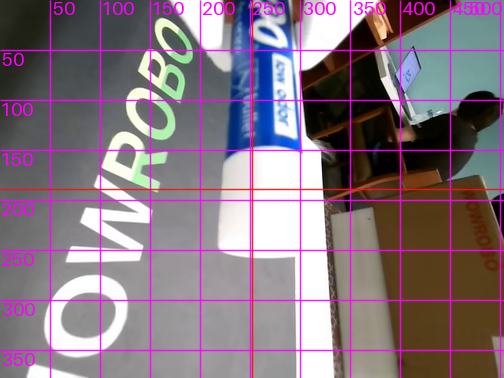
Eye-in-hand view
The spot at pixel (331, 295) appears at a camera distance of 0.63 meters.
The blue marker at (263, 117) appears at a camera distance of 0.07 meters.
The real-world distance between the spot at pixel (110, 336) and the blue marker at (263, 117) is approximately 0.15 meters.
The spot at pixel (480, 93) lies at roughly 1.56 meters from the camera.
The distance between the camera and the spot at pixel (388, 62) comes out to 1.64 meters.
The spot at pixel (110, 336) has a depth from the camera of 0.15 meters.
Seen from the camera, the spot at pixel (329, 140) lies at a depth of 1.88 meters.
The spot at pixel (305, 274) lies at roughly 0.31 meters from the camera.
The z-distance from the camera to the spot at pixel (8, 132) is 0.13 meters.
